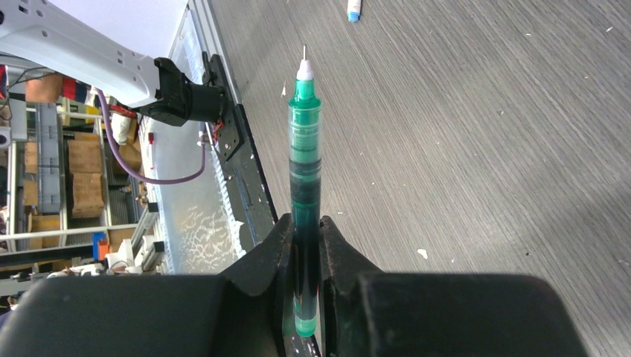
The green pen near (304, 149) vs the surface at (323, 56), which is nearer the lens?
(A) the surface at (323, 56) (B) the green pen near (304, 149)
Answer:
B
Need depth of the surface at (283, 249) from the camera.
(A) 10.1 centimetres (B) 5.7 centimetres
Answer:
A
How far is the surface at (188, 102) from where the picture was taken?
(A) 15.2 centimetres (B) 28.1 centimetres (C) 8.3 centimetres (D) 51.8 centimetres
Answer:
D
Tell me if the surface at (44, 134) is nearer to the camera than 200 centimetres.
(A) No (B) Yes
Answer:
A
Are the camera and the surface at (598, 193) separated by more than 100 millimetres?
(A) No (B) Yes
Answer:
B
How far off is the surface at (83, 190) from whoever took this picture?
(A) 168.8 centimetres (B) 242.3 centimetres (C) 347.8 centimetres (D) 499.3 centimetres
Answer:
C
